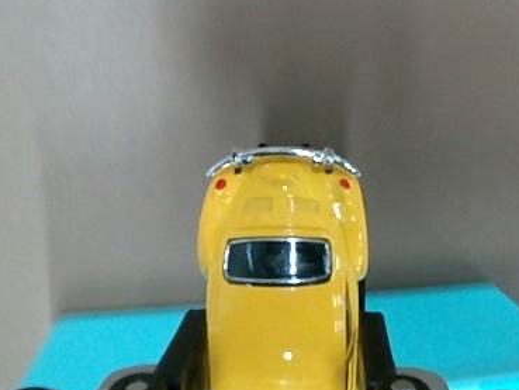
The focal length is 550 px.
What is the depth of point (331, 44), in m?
0.31
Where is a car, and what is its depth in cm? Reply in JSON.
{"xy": [283, 220], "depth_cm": 13.4}
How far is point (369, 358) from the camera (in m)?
0.13
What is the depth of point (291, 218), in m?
0.14
